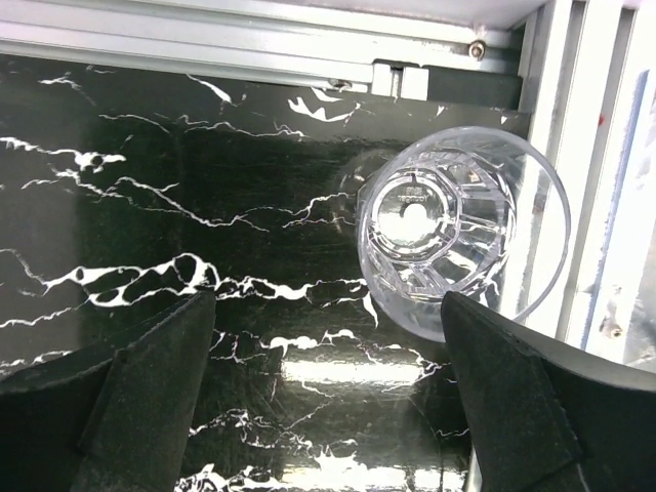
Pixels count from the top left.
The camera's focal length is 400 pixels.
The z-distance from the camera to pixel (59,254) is 23.1 centimetres.
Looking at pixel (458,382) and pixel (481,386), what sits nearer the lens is pixel (481,386).
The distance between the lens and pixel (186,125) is 22.2 centimetres.
